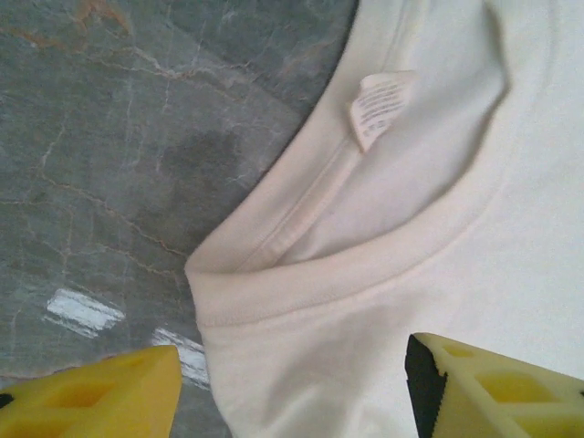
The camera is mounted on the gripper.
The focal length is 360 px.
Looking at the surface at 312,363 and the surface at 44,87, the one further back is the surface at 312,363.
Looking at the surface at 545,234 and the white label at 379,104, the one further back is the surface at 545,234.
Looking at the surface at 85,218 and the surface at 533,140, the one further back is the surface at 533,140.
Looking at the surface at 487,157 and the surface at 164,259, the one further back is the surface at 487,157.
